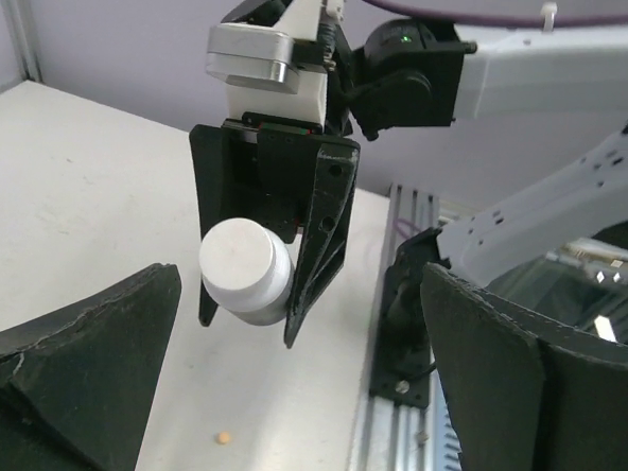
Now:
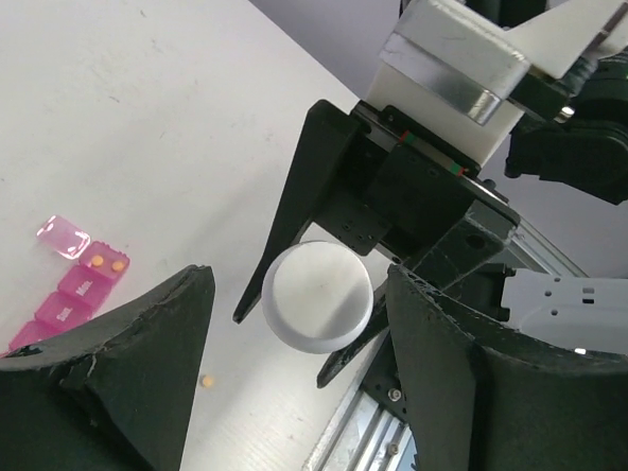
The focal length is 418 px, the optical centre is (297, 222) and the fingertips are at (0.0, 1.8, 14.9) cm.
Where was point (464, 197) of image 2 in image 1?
[316, 146]
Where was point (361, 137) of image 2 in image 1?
[238, 143]
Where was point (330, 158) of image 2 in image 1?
[219, 163]
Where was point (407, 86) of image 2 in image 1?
[244, 91]
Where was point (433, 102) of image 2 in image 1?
[262, 93]
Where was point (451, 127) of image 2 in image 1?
[284, 105]
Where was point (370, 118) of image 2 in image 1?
[238, 126]
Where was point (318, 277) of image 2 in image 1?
[227, 244]
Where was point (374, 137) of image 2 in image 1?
[246, 138]
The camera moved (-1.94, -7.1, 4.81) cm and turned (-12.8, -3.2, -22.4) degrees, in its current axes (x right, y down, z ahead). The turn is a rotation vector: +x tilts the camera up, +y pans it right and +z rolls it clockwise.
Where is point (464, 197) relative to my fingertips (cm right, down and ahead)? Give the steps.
Match in image 1: (316, 146)
Lens distortion: small
Without the rotation = (316, 146) rotated by (12.8, 3.2, 22.4) degrees = (390, 64)
Shift in y = 64 − 197 = -133 px
Pixels from centre = 64 − 222 = -158 px
Depth = (focal length × move down − pixels from centre × move ahead) ÷ shift = (418 × (-7.1) − (-158) × 4.81) ÷ (-133) = (-2967.8 − (-759.98)) ÷ (-133) = -2207.82 ÷ (-133) = 16.6 cm
Right of the camera = (x − centre x) × depth ÷ focal length = (464 − 297) × 16.6 ÷ 418 = 6.6 cm
Down from the camera = (y − centre y) × depth ÷ focal length = (197 − 222) × 16.6 ÷ 418 = -1.0 cm
Offset = (right, down, depth) − fingertips = (6.6, -1.0, 16.6) − (0.0, 1.8, 14.9) = (6.6, -2.8, 1.7) cm
Between the fingers? no
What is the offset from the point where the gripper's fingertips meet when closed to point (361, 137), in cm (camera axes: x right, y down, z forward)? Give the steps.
Match in image 1: (238, 143)
Lens distortion: small
Without the rotation = (238, 143) rotated by (12.8, 3.2, 22.4) degrees = (313, 30)
Shift in y = 30 − 137 = -107 px
Pixels from centre = 30 − 222 = -192 px
Depth = (focal length × move down − pixels from centre × move ahead) ÷ shift = (418 × (-7.1) − (-192) × 4.81) ÷ (-107) = (-2967.8 − (-923.52)) ÷ (-107) = -2044.28 ÷ (-107) = 19.1 cm
Right of the camera = (x − centre x) × depth ÷ focal length = (361 − 297) × 19.1 ÷ 418 = 2.9 cm
Down from the camera = (y − centre y) × depth ÷ focal length = (137 − 222) × 19.1 ÷ 418 = -3.9 cm
Offset = (right, down, depth) − fingertips = (2.9, -3.9, 19.1) − (0.0, 1.8, 14.9) = (2.9, -5.7, 4.2) cm
Between the fingers? no
